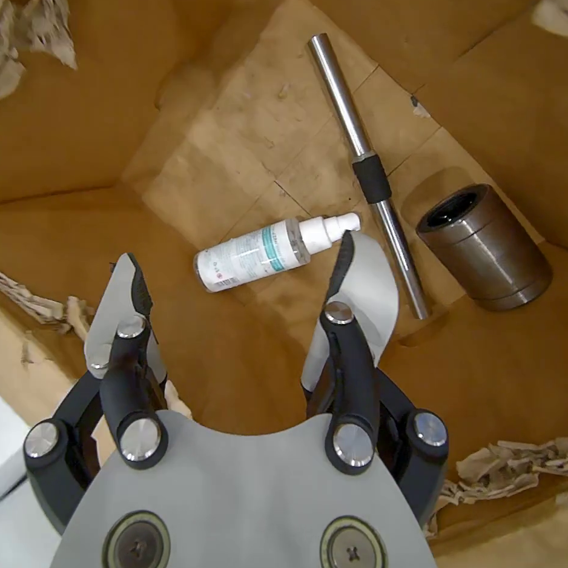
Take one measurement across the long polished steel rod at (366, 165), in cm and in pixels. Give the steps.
Actual span ≈ 23.6 cm
Opposite edges: (316, 35), (426, 318)
Span in the image = sqrt((426 - 316)^2 + (318 - 35)^2) = 304 px
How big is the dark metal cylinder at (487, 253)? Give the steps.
Actual span ≈ 8.6 cm
Opposite edges: (445, 198), (526, 302)
Span in the image = sqrt((526 - 445)^2 + (302 - 198)^2) = 132 px
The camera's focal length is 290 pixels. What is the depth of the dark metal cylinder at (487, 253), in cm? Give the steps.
Depth = focal length * actual span / span in the image = 290 * 8.6 / 132 = 18.9 cm
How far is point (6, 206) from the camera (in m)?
0.187
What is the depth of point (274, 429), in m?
0.202
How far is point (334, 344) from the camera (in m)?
0.081
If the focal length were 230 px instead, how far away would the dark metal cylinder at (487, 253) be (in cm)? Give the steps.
Depth = focal length * actual span / span in the image = 230 * 8.6 / 132 = 15.0 cm
